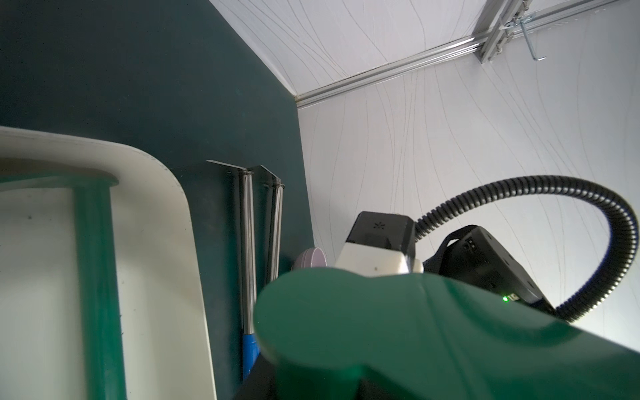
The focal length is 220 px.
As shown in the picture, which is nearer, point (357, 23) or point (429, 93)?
point (357, 23)

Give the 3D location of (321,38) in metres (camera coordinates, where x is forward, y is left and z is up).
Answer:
(0.550, -0.009, 0.361)

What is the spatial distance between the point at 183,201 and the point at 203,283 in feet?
0.460

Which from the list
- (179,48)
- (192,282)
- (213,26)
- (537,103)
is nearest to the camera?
(192,282)

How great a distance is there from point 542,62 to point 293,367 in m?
0.938

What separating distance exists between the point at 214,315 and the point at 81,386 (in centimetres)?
13.4

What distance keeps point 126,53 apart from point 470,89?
0.800 meters

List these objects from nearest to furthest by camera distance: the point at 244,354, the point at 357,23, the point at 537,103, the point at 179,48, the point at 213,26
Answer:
the point at 179,48, the point at 244,354, the point at 213,26, the point at 357,23, the point at 537,103

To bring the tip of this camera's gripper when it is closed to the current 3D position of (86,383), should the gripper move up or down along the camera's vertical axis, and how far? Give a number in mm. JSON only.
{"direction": "down", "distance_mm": 82}

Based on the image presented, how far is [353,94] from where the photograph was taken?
749 mm

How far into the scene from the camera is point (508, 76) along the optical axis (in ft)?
2.107

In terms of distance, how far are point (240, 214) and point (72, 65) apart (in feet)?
0.767

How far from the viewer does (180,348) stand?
0.647 feet

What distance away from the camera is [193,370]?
0.641ft

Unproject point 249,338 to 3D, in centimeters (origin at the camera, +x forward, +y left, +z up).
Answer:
(33.6, 10.2, -20.2)

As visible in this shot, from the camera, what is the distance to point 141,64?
252 millimetres

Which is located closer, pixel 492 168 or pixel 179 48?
pixel 179 48

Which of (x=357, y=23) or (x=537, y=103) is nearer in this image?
(x=357, y=23)

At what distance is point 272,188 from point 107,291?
1.063 feet

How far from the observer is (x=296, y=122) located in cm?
67.8

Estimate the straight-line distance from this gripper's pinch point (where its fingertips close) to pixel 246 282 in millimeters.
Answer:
284

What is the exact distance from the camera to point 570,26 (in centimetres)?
61.6

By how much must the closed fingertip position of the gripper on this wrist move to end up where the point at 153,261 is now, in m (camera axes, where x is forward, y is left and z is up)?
(0.105, 0.146, -0.005)

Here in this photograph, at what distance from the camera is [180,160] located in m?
0.280

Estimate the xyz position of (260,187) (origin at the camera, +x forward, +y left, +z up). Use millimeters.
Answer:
(444, 113, 14)

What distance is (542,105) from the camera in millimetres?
612

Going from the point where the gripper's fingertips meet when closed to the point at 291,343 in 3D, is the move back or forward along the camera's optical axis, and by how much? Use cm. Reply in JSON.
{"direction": "back", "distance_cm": 4.3}
